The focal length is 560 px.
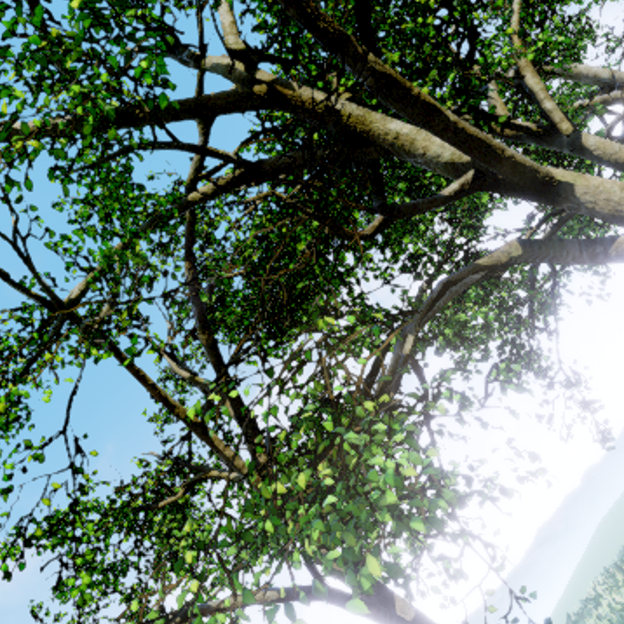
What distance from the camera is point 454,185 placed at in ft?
24.0

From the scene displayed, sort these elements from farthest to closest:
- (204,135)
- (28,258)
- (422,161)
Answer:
(204,135) → (28,258) → (422,161)

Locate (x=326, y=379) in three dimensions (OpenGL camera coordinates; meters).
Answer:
(0.13, -0.77, -6.33)

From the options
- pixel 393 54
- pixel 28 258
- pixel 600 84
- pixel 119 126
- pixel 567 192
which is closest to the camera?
pixel 567 192

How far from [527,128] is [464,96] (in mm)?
1896

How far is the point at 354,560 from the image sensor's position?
4201 mm

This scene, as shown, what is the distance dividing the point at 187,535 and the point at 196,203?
342 inches

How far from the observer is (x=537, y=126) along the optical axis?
38.4ft

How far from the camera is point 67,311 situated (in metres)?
9.24

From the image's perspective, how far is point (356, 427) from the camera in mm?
6647

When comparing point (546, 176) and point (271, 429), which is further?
point (546, 176)

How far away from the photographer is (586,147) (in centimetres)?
1081

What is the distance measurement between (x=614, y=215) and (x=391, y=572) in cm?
466

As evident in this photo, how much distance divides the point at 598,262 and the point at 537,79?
663cm

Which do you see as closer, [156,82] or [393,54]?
[156,82]

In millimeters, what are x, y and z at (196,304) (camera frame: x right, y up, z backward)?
(-2698, 158, -12503)

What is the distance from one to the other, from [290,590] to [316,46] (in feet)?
31.4

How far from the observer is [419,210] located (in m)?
7.19

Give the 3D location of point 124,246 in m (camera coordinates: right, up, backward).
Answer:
(-3.47, 1.18, -9.94)

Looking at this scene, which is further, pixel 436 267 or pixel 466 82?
pixel 436 267

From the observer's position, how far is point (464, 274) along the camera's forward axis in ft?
24.7

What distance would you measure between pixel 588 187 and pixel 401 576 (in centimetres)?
483

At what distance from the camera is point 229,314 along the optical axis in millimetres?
16543
